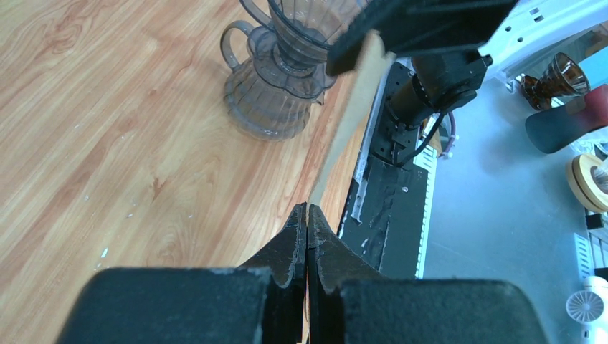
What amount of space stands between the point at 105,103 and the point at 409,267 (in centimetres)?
39.9

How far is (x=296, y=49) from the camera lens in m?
0.26

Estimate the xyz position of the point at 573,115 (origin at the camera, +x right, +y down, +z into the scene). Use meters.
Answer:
(0.499, -0.113, 0.580)

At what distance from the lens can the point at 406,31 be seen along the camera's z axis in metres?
0.13

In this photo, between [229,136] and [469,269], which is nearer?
[229,136]

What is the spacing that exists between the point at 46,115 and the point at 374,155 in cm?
37.7

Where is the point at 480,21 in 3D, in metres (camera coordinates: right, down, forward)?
(0.076, -0.068, 0.136)

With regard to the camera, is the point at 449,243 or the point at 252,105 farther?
the point at 449,243

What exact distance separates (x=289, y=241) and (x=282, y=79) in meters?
0.23

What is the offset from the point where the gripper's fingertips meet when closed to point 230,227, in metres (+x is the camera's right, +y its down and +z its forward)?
(-0.082, 0.038, 0.179)

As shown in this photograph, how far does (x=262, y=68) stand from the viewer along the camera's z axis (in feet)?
0.97

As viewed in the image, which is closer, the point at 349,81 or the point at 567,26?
the point at 567,26

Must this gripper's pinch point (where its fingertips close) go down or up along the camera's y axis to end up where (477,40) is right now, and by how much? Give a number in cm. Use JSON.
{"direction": "up", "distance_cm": 8.0}

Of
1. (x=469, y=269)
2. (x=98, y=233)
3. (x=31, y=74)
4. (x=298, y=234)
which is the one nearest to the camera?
(x=298, y=234)

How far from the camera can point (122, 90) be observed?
1.090 feet

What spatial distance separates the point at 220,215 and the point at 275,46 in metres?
0.18

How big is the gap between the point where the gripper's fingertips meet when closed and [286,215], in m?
0.21

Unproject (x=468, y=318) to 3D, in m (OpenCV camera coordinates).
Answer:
(0.016, 0.014, 0.031)

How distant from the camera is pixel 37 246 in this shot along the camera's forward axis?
0.26m

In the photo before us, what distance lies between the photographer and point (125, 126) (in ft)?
1.05

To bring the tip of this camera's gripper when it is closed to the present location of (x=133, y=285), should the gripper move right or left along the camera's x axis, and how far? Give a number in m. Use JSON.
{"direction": "left", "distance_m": 0.017}

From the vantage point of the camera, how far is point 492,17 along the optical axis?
0.13 metres

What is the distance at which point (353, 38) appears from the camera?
121 millimetres

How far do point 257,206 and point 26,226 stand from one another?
0.20 meters

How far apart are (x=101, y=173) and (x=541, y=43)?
0.49 metres

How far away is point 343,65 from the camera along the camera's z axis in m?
0.13

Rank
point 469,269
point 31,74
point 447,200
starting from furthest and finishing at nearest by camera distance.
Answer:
point 447,200 > point 469,269 > point 31,74
